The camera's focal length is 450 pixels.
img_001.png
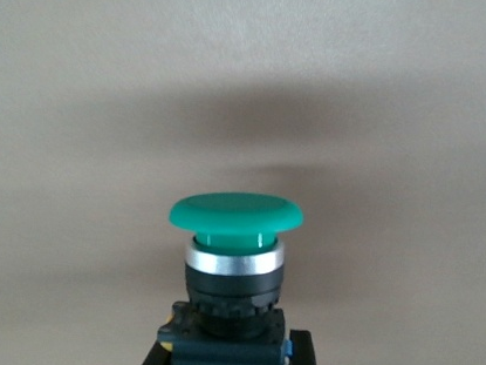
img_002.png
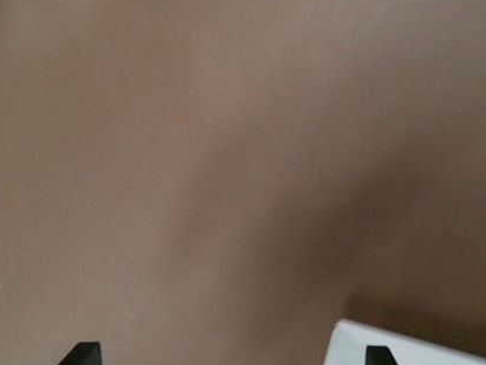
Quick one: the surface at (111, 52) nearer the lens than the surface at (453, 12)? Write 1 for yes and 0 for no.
0
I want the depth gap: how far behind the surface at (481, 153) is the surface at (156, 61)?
Along the optical axis, the surface at (156, 61) is offset behind the surface at (481, 153) by 5.5 cm.
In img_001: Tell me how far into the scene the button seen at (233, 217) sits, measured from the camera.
The distance from the camera to the button seen at (233, 217) is 13.2 cm.
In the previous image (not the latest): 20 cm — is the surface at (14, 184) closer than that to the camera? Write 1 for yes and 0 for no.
0
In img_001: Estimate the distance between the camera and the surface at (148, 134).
The range from the camera to the surface at (148, 134) is 24.2 cm.
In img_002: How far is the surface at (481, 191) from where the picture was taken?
The distance from the camera to the surface at (481, 191) comes out to 36.7 cm.
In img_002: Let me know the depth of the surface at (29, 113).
The estimated depth of the surface at (29, 113) from the camera is 46.4 cm.
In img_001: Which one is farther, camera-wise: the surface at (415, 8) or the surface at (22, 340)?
Between the surface at (415, 8) and the surface at (22, 340), the more distant from the lens is the surface at (22, 340).
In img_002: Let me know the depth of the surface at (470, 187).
From where the picture was taken, the surface at (470, 187) is about 36.9 cm away.
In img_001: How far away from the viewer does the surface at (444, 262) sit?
The scene depth at the surface at (444, 262) is 24.6 cm.
